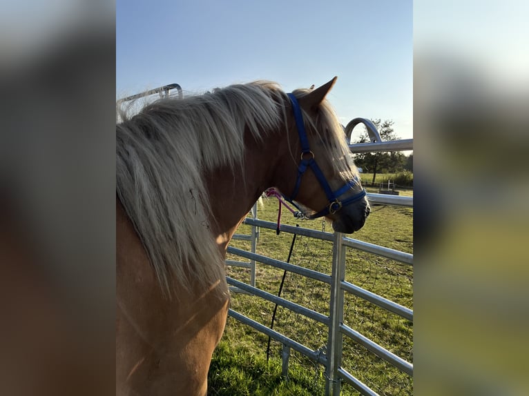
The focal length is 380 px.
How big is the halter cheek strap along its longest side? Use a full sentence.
At full length, the halter cheek strap measures close to 0.49 m.
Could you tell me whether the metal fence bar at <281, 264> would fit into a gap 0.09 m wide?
yes
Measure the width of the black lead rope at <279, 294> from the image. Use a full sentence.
Measured across, the black lead rope at <279, 294> comes to 0.02 m.
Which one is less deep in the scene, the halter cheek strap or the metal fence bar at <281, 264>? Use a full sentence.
The nearer to the camera, of the halter cheek strap and the metal fence bar at <281, 264>, is the halter cheek strap.
